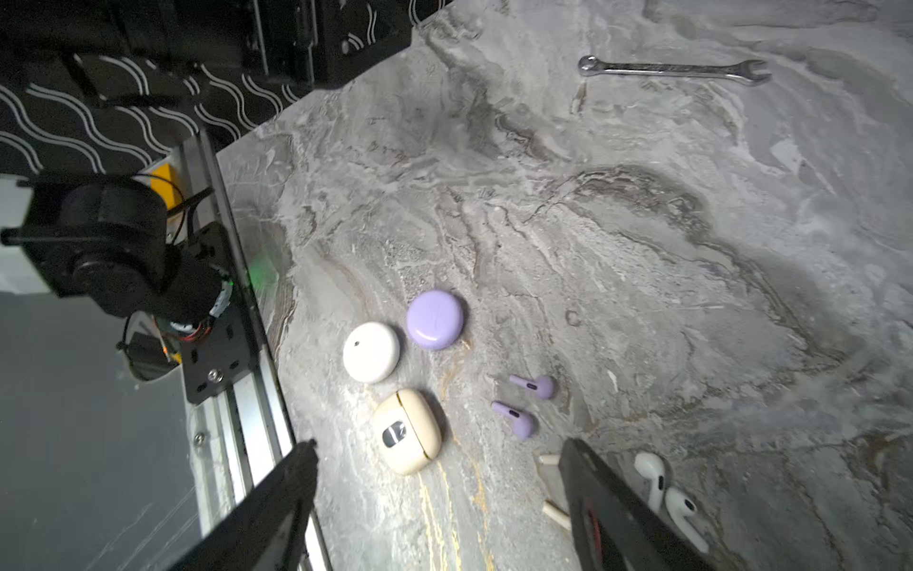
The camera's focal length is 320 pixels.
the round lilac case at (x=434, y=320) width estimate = 5.0 cm
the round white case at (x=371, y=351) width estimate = 5.0 cm
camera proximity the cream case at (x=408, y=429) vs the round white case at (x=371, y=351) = the cream case
